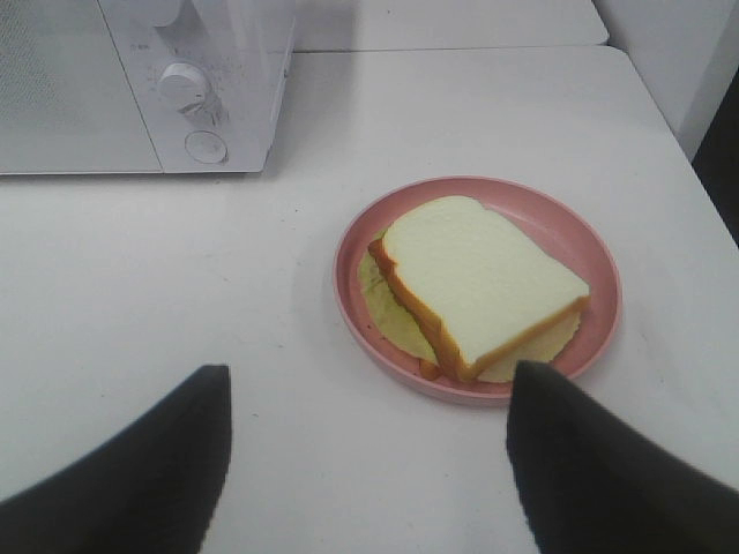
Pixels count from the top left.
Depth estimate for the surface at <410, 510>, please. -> 13.6 in
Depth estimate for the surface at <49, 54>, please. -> 17.8 in
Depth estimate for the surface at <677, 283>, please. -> 18.0 in
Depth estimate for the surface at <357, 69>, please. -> 26.8 in
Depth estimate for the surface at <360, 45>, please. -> 28.2 in
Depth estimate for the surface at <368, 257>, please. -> 17.6 in
